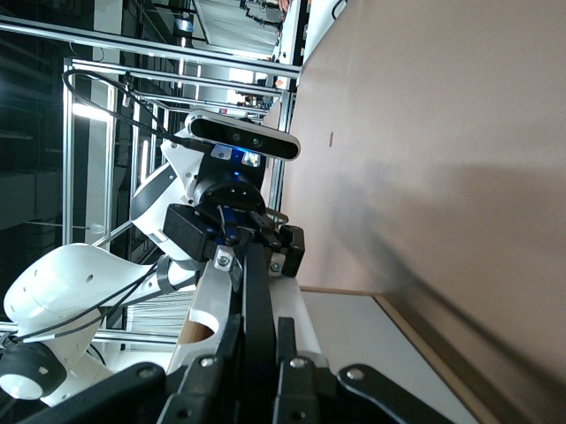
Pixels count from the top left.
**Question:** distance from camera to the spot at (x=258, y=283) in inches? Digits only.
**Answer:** 7.0

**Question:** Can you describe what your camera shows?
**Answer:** Past your black gripper, a white robot arm with a camera mounted on it stands in front of a metal frame, beside a broad plain tan surface.

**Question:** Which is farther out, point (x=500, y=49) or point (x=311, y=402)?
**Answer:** point (x=500, y=49)

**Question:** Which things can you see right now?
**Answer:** I can see a white and black robot arm, a camera mounted on it, dark cables, a metal frame, lights, a plain tan surface and my own black gripper.

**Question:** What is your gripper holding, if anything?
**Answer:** Nothing that can be seen.

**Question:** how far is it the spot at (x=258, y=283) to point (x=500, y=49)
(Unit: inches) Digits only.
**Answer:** 9.3

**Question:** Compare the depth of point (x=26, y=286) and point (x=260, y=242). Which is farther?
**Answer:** point (x=26, y=286)

